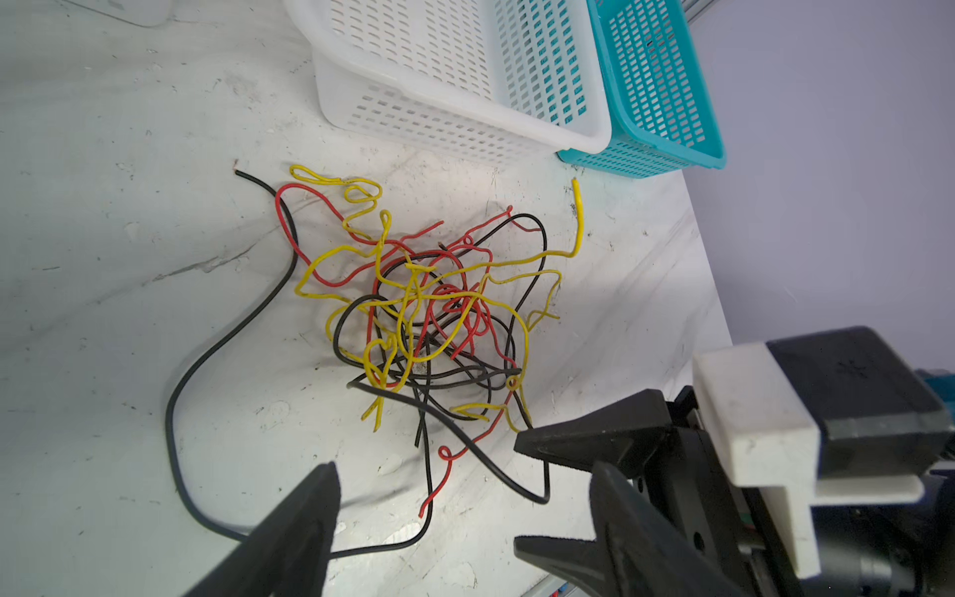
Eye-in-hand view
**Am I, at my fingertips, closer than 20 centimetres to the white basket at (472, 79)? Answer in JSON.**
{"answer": false}

